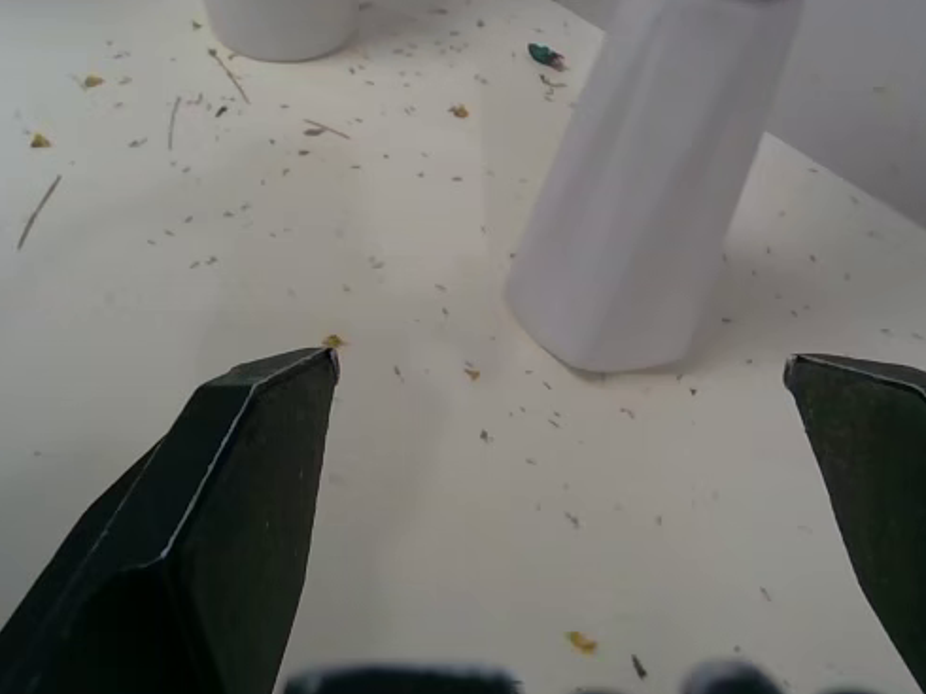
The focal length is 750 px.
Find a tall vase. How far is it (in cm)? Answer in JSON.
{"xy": [617, 261], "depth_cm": 23.8}
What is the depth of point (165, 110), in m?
0.335
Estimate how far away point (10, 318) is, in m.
0.258
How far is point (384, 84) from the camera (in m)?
0.370
